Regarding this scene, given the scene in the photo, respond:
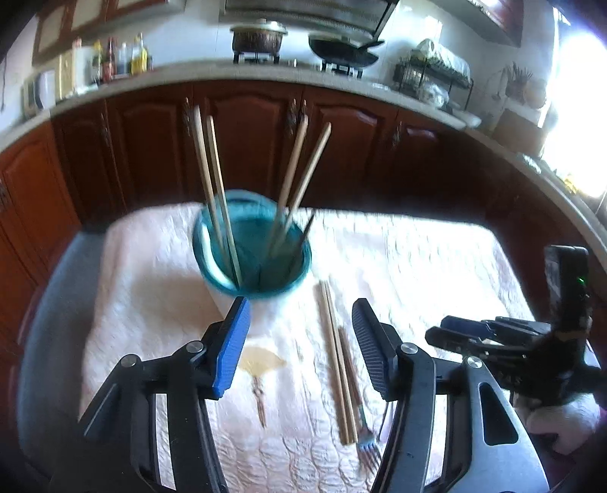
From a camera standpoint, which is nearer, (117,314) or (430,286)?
(117,314)

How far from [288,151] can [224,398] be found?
85.9 centimetres

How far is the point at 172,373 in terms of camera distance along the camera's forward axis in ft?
0.204

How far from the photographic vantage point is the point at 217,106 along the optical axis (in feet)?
2.276

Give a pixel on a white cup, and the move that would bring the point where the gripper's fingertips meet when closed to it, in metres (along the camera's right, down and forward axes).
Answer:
[247,224], offset (-0.062, -0.063, 0.138)

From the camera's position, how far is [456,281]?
401mm

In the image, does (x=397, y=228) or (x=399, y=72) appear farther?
(x=399, y=72)

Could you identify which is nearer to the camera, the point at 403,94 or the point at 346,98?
the point at 346,98

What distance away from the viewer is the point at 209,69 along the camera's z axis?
57.5 cm

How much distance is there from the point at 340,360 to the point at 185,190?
3.091 ft

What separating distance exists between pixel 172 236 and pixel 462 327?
0.395 m

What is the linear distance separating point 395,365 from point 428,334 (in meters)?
0.137

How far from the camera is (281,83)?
2.196ft

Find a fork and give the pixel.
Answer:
(366, 448)

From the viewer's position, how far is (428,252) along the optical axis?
1.372ft

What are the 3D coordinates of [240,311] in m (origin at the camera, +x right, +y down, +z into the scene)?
(-0.029, 0.030, 0.106)

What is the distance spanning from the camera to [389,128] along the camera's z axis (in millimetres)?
828

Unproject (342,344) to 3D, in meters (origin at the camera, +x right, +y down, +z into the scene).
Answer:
(0.055, 0.126, 0.285)

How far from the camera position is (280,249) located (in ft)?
0.867
